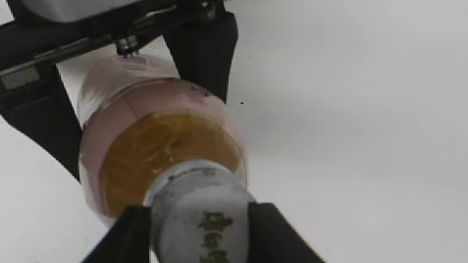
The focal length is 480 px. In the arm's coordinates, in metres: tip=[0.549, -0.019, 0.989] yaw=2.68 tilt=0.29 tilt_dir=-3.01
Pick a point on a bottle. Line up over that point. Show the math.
Bottle: pixel (167, 144)
Spot straight below the gripper: (203, 242)
Gap right in the image: about -0.004 m
Gap up in the image: about 0.019 m
Image right, in the arm's axes = (cos(yaw), sin(yaw)) = (cos(2.68), sin(2.68)) = (-0.895, 0.445)
Image up, in the arm's axes = (-sin(yaw), cos(yaw)) = (-0.445, -0.895)
Move = gap right * image right + gap up * image up = -0.004 * (-0.895, 0.445) + 0.019 * (-0.445, -0.895) = (-0.005, -0.019) m
Target = tip + move = (0.549, -0.019) + (-0.005, -0.019) = (0.544, -0.038) m
Distance to move = sqrt((-0.005)^2 + (-0.019)^2) = 0.01965 m
Already lined up (within 0.02 m)? 0.01965 < 0.02, so yes
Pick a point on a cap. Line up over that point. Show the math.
Cap: pixel (203, 237)
Spot straight below the gripper: (203, 242)
Gap right in the image: about -0.002 m
Gap up in the image: about 0.007 m
Image right, in the arm's axes = (cos(yaw), sin(yaw)) = (cos(2.68), sin(2.68)) = (-0.895, 0.445)
Image up, in the arm's axes = (-sin(yaw), cos(yaw)) = (-0.445, -0.895)
Move = gap right * image right + gap up * image up = -0.002 * (-0.895, 0.445) + 0.007 * (-0.445, -0.895) = (-0.001, -0.007) m
Target = tip + move = (0.549, -0.019) + (-0.001, -0.007) = (0.548, -0.026) m
Distance to move = sqrt((-0.001)^2 + (-0.007)^2) = 0.007 m
Already lined up (within 0.02 m)? 0.007 < 0.02, so yes
